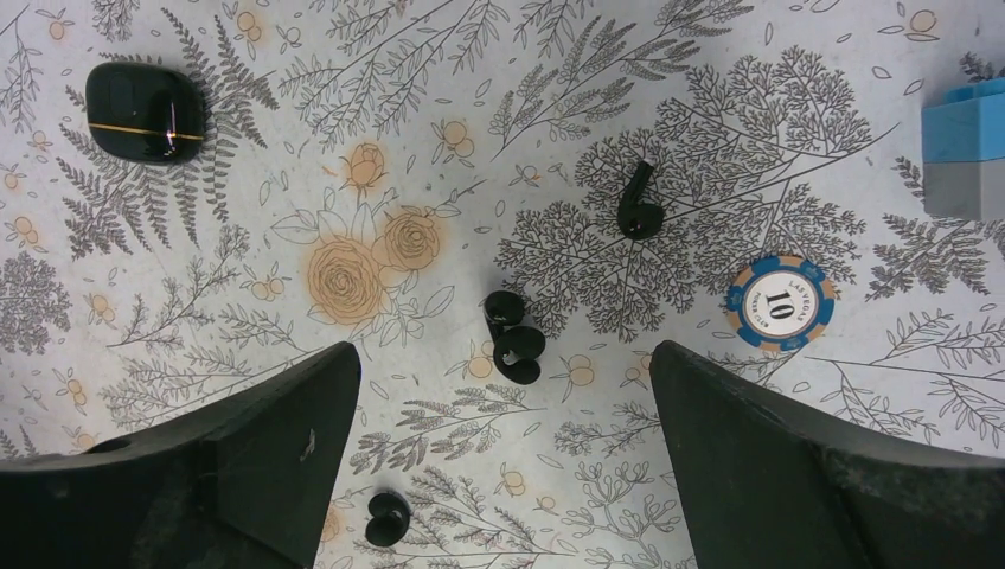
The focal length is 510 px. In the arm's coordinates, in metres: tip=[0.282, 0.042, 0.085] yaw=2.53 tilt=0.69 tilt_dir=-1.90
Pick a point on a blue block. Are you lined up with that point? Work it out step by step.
Blue block: at (961, 123)
Where the gripper would land if lowered vertically: (548, 292)
Gap right in the picture: about 0.137 m
Gap up in the picture: about 0.066 m
Picture right, in the arm's axes = (cos(yaw), sin(yaw)) = (cos(2.53), sin(2.53)) = (-0.819, 0.574)
Picture up, in the arm's axes = (-sin(yaw), cos(yaw)) = (-0.574, -0.819)
Move = gap right * picture right + gap up * picture up = 0.137 * (-0.819, 0.574) + 0.066 * (-0.574, -0.819) = (-0.150, 0.025) m
New position = tip + move = (0.282, 0.042) + (-0.150, 0.025) = (0.132, 0.067) m
Distance to move = sqrt((-0.150)^2 + 0.025^2) = 0.152 m
Lined up (within 0.02 m)? 0.152 >= 0.02, so no
